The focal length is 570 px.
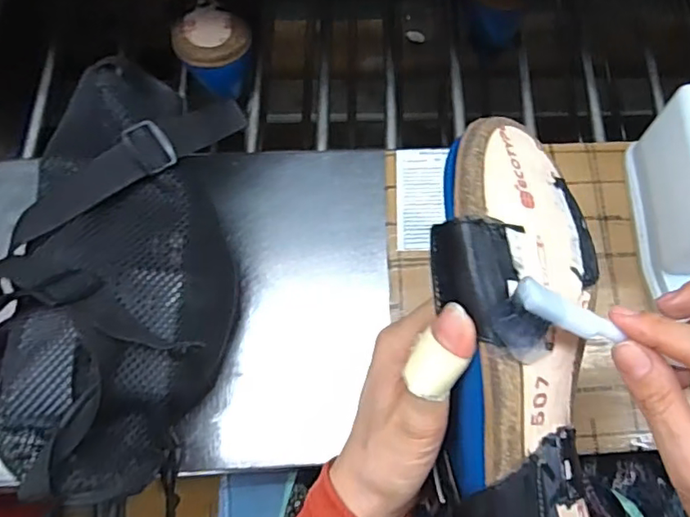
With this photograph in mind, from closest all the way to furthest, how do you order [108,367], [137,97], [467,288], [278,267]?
1. [467,288]
2. [108,367]
3. [137,97]
4. [278,267]

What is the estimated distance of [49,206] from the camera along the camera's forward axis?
39.4cm

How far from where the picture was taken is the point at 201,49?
0.49m

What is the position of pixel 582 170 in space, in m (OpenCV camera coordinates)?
(0.192, -0.071, 0.428)

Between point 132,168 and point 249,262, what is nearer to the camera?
point 132,168

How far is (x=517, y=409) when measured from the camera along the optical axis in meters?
0.22

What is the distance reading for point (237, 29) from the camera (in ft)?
1.65

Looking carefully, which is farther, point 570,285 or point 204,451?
point 204,451

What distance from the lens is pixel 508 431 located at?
8.79 inches

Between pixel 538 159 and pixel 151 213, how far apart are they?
0.24 meters

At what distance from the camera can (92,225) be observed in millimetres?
375

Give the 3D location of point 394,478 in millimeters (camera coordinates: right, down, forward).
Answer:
(23, 94, 250)

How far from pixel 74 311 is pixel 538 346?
0.25m

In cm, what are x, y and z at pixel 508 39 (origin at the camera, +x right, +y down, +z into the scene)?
(15.7, -21.0, 50.8)

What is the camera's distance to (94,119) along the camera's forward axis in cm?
38.0

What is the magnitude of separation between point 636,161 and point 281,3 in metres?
0.65

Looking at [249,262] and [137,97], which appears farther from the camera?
[249,262]

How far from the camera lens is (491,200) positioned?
0.755ft

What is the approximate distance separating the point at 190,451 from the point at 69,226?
165 mm

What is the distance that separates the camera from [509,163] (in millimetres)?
250

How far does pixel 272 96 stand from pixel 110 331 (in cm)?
58.2

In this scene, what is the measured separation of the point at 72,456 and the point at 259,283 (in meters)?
0.15

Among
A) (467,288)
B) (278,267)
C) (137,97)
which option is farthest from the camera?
(278,267)
